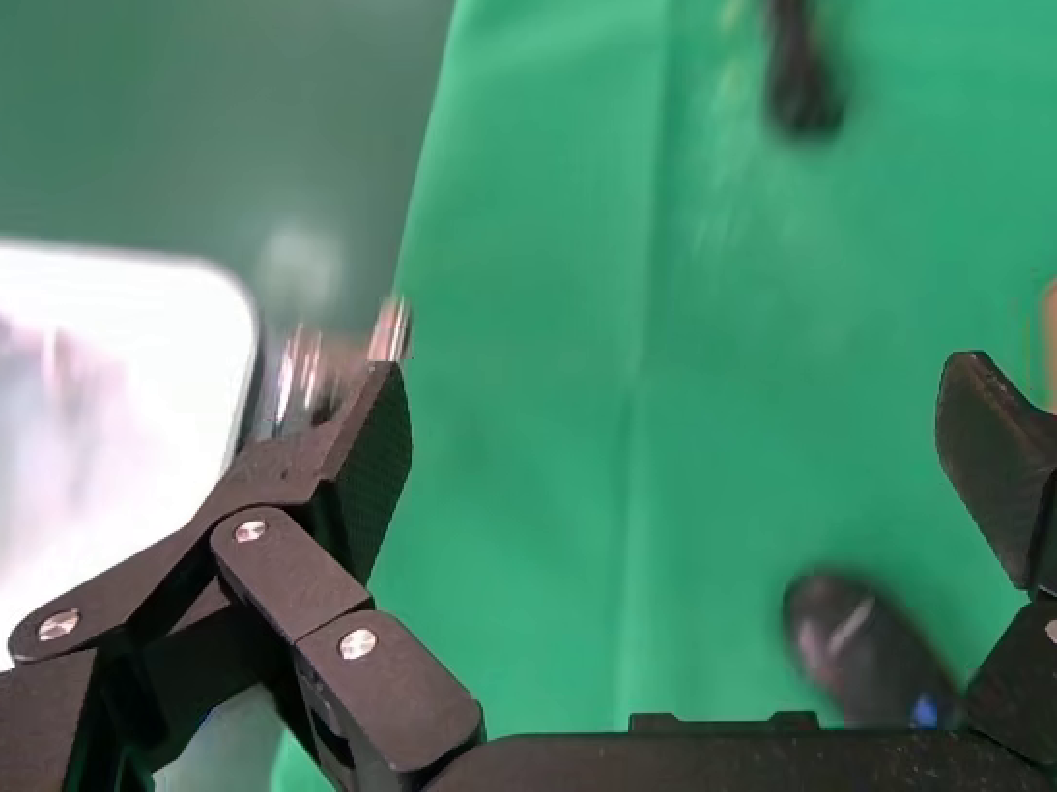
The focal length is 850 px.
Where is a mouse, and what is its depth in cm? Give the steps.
Pixel: (864, 648)
Endpoints: (824, 694), (910, 620)
Apparent size = √((910 − 824)² + (694 − 620)²) = 113 px
True size ≈ 5.8 cm
Distance = focal length × true size / apparent size = 850 × 5.8 / 113 = 43.6 cm
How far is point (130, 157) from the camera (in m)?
0.51
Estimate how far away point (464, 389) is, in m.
0.47
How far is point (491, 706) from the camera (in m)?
0.41
